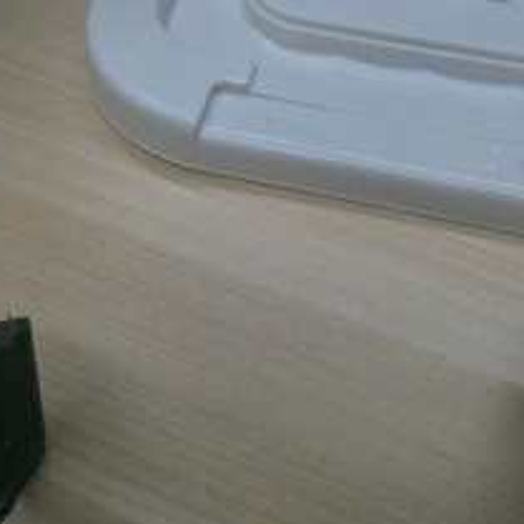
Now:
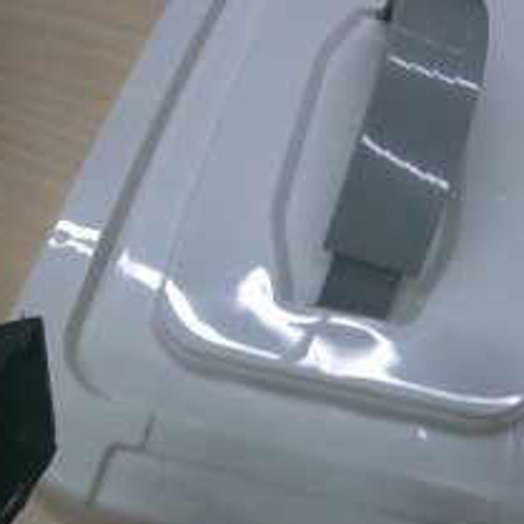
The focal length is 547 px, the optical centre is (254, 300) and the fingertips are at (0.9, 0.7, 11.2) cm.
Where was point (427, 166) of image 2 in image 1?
out of view
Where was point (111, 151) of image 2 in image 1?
out of view
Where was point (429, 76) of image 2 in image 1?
out of view
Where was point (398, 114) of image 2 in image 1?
out of view
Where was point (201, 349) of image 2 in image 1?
[294, 15]
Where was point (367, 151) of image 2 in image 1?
out of view
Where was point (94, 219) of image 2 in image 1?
out of view
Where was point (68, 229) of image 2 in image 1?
out of view
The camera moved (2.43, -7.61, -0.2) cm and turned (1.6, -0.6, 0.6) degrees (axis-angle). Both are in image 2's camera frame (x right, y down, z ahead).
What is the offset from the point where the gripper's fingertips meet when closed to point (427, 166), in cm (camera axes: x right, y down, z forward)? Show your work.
Match in image 1: out of view, so can't triangulate
Depth: about 12.9 cm
Right of the camera = (x - centre x) * depth / focal length = (427 - 254) * 12.9 / 547 = 4.1 cm
Down from the camera = (y - centre y) * depth / focal length = (166 - 300) * 12.9 / 547 = -3.2 cm
Offset = (right, down, depth) - fingertips = (4.1, -3.2, 12.9) - (0.9, 0.7, 11.2) = (3.2, -3.9, 1.7) cm
Would the fingertips close on that exact spot? no
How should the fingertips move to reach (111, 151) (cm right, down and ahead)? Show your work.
Match in image 1: out of view, so can't triangulate
Depth: about 16.8 cm
Right of the camera = (x - centre x) * depth / focal length = (111 - 254) * 16.8 / 547 = -4.4 cm
Down from the camera = (y - centre y) * depth / focal length = (151 - 300) * 16.8 / 547 = -4.6 cm
Offset = (right, down, depth) - fingertips = (-4.4, -4.6, 16.8) - (0.9, 0.7, 11.2) = (-5.3, -5.3, 5.6) cm
Would the fingertips close on that exact spot? no
